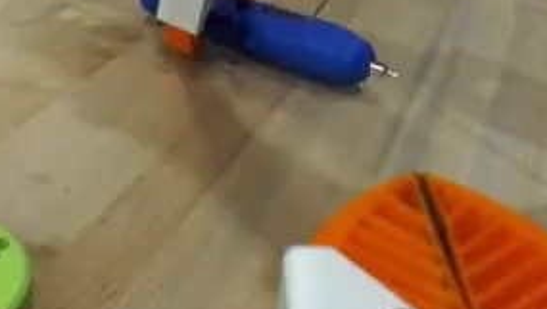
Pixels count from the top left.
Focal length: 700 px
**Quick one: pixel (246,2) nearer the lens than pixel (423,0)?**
yep

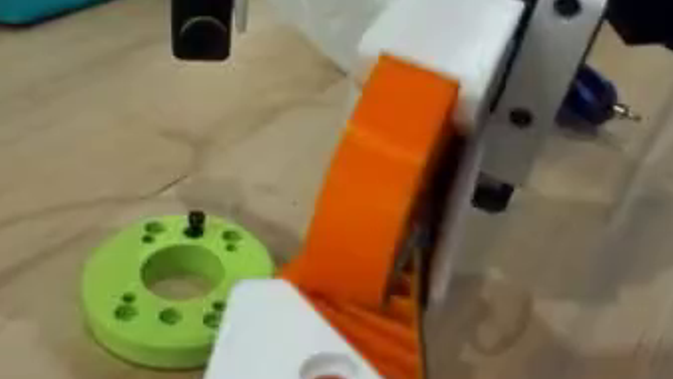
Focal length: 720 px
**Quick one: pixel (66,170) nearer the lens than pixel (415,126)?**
nope

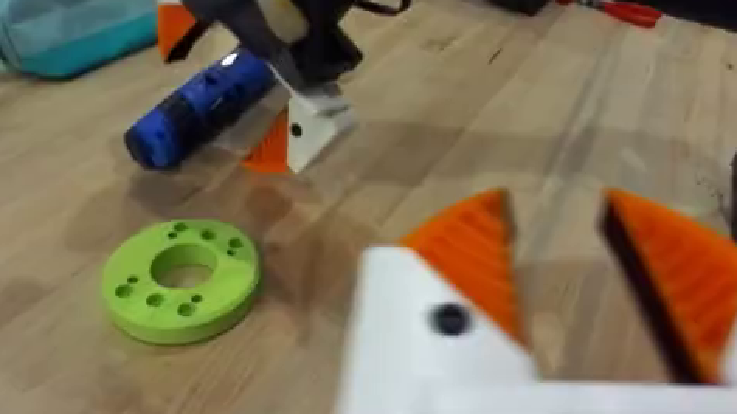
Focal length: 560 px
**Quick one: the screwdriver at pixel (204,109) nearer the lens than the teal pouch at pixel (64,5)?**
yep

